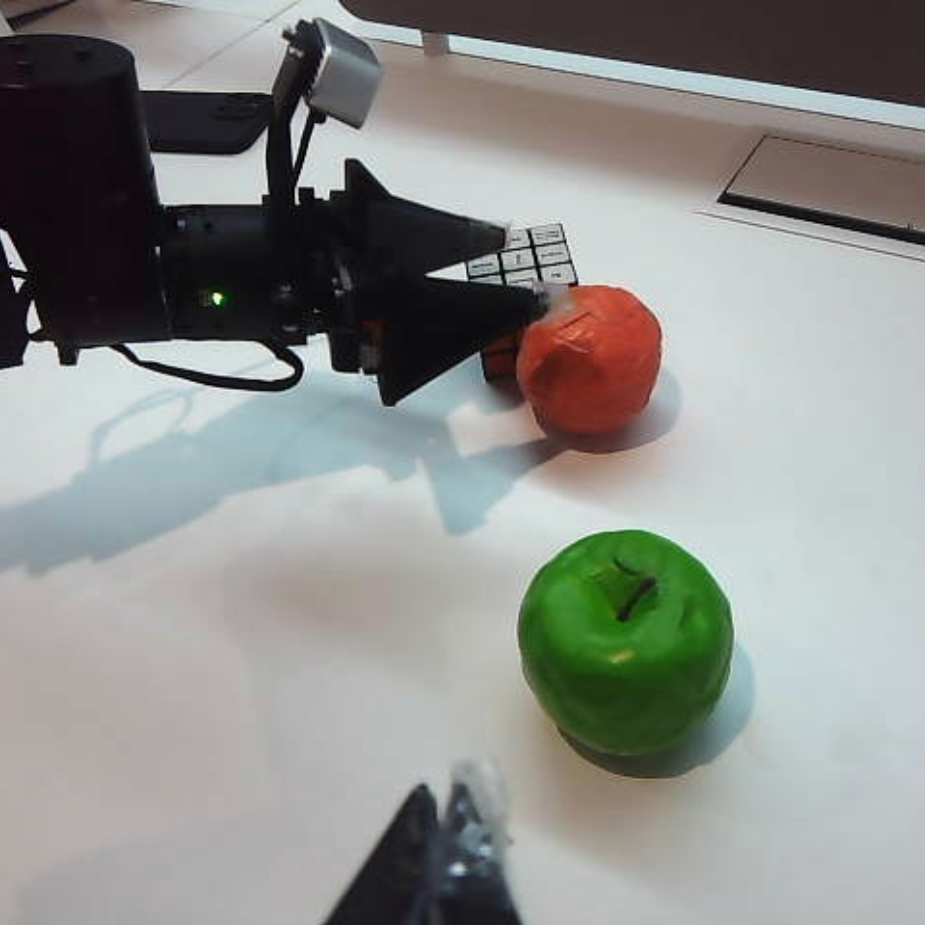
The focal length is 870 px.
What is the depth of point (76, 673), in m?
0.39
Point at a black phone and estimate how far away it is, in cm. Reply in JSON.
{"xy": [189, 120], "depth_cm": 71.9}
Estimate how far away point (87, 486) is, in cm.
47.0
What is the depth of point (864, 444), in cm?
44.2
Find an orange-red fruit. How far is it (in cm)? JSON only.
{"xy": [590, 357], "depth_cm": 41.7}
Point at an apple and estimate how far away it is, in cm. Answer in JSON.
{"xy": [625, 634], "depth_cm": 30.5}
